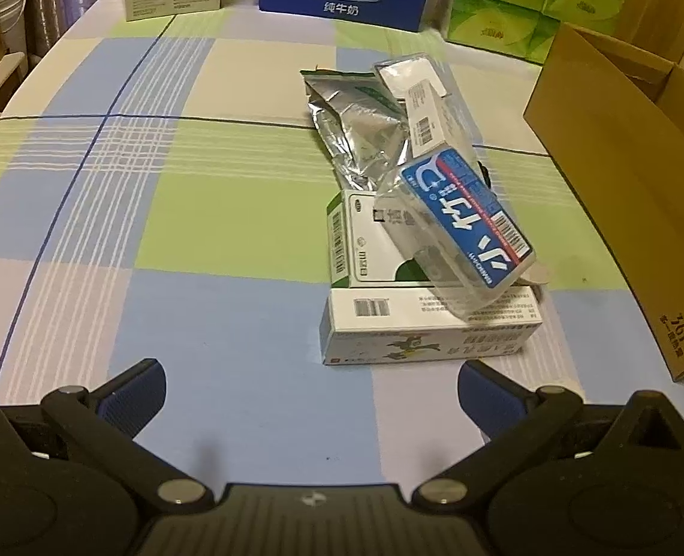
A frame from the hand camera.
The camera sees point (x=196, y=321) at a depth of 247 mm.
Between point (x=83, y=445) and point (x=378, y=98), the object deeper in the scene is point (x=378, y=98).
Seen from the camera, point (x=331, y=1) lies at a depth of 516 mm.
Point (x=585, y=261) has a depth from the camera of 339 mm.
